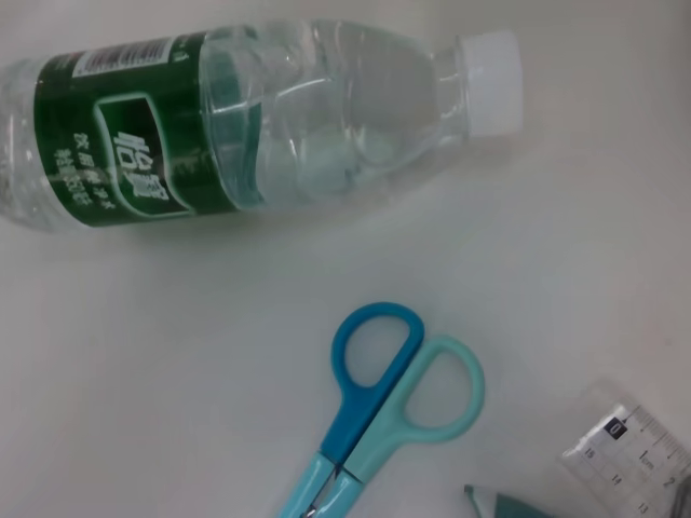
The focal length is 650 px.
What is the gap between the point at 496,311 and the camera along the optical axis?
21.7 cm

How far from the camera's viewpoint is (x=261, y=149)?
200mm

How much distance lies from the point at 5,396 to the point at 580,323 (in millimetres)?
202

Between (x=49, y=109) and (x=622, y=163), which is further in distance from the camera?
(x=622, y=163)

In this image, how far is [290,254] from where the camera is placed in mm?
236

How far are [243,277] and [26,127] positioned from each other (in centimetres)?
8.4

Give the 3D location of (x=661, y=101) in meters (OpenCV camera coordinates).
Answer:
(0.107, -0.055, 0.229)

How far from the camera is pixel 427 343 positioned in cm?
21.4

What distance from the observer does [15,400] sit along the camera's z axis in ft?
0.778

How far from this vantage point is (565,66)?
23.9 centimetres

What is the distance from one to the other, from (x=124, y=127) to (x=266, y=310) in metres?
0.076

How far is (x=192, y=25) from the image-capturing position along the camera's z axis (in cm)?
27.4

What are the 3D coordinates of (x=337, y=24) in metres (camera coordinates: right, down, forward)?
(-0.005, -0.074, 0.206)

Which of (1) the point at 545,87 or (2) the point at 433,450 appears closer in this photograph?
(2) the point at 433,450

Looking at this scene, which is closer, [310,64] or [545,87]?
[310,64]

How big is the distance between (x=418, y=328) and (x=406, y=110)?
2.77 inches

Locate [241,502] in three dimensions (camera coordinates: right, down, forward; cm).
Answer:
(-3.6, 7.8, 21.3)

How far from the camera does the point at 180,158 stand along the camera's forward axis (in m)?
0.199

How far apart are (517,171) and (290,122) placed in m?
0.084

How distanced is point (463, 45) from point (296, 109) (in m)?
0.057

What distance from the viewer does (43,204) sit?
0.213 meters
